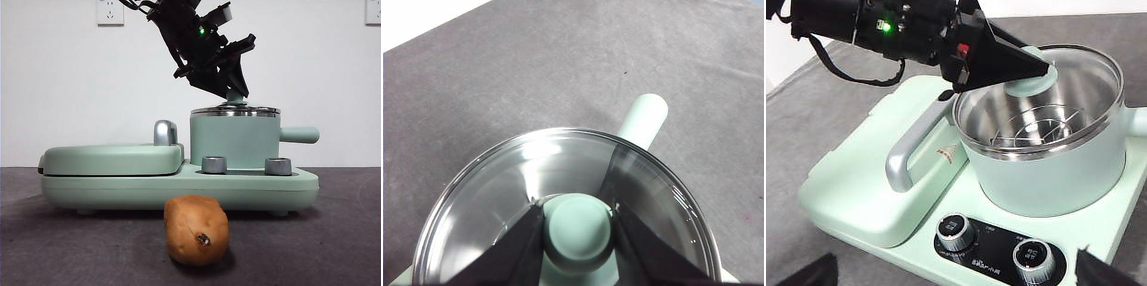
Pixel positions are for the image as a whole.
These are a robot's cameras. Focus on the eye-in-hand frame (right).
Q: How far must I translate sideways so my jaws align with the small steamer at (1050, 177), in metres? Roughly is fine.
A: Right by 0.08 m.
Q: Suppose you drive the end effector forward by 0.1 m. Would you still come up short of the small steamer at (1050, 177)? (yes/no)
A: Yes.
